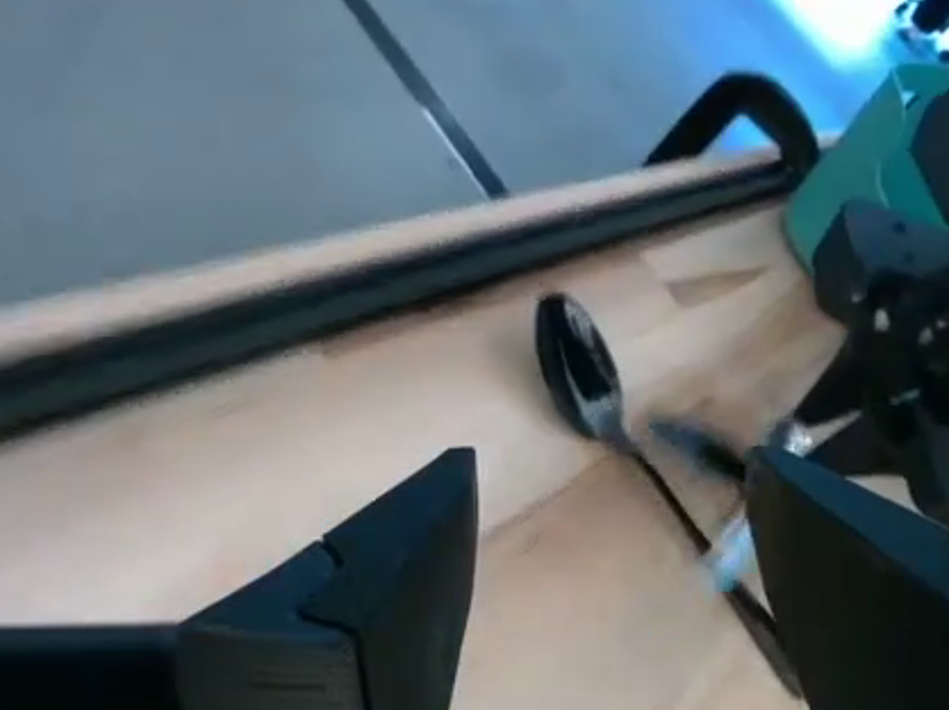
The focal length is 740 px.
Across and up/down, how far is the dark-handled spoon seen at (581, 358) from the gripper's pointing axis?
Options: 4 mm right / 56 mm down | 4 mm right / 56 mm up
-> 4 mm right / 56 mm down
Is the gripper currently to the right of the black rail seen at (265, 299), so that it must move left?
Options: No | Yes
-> Yes
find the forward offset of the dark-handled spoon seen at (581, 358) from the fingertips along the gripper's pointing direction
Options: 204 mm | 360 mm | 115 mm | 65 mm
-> 204 mm
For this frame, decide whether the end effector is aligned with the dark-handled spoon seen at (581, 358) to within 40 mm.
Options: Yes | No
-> No
